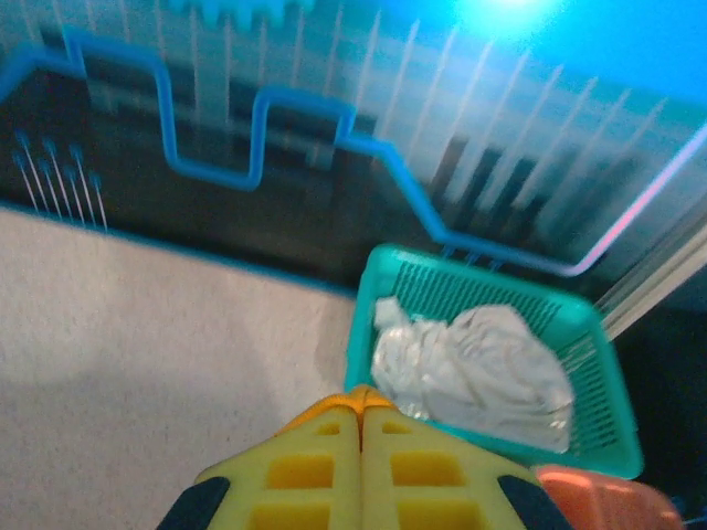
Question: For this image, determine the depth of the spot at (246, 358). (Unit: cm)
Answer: 58.1 centimeters

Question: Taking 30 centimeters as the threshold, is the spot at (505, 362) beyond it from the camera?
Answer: yes

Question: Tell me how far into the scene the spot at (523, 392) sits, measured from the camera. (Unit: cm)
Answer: 56.9 centimeters

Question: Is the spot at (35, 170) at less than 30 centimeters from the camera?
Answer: no

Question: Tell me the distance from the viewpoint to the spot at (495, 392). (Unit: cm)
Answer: 57.9 centimeters

